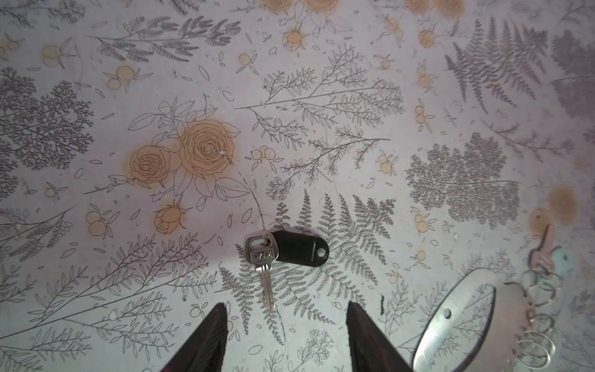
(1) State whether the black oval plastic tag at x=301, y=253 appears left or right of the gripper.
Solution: Right
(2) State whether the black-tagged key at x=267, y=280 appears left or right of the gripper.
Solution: Left
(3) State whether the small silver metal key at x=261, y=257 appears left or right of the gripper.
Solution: Left
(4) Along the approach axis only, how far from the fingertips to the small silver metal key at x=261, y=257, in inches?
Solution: 2.4 in
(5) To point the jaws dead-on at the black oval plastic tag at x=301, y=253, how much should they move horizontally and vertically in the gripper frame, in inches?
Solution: Right by 0.4 in / down by 0.8 in
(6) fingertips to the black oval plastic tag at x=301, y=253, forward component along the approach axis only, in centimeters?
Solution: 6.3 cm
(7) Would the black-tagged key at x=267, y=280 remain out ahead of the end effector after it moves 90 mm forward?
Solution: No
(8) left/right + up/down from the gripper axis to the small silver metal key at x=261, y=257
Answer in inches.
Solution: Left by 0.8 in / down by 0.9 in
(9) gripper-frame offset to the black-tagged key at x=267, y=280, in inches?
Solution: Left by 0.6 in / down by 1.4 in / forward by 2.1 in
